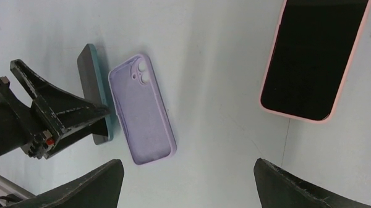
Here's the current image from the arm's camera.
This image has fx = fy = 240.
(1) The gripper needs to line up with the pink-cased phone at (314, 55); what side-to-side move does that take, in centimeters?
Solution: right by 12.2 centimeters
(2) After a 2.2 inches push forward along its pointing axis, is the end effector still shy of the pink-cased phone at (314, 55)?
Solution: yes
